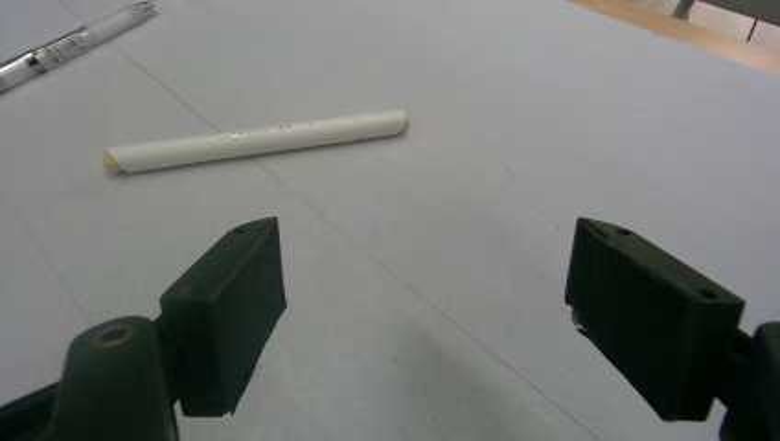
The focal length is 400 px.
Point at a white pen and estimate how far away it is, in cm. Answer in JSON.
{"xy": [39, 59], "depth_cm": 23.5}
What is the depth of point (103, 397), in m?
0.051
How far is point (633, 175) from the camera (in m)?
0.208
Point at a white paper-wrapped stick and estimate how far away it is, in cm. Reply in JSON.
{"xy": [287, 136], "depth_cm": 19.9}
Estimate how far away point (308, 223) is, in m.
0.178
